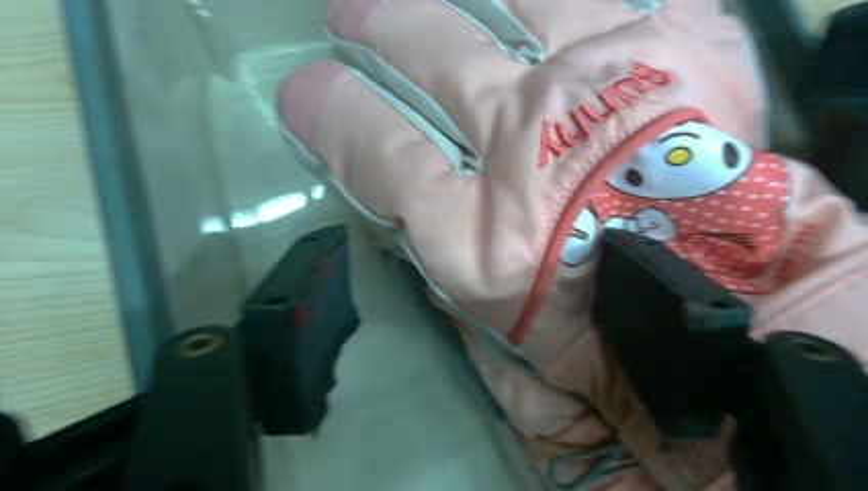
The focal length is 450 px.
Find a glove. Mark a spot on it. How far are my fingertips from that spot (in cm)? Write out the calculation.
Where the fingertips would meet: at (471, 275), depth ~ 11.4 cm
Glove: at (484, 123), depth ~ 9.0 cm
Forward = object depth - fingertip depth = 9.0 - 11.4 = -2.4 cm
Right of the fingertips ~ 0.1 cm
Down from the fingertips ~ -3.2 cm
Total distance = sqrt(forward**2 + right**2 + down**2) = sqrt((-2.4)**2 + 0.1**2 + (-3.2)**2) = 4.0 cm
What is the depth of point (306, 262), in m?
0.083
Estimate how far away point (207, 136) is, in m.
0.167
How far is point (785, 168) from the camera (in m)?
0.083
